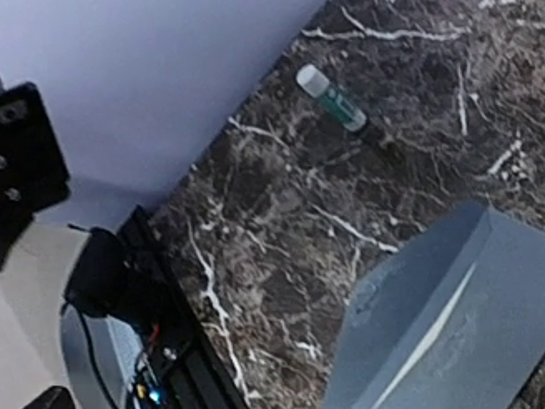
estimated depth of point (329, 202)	572mm
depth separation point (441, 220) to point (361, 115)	135mm
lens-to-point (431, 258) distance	445mm
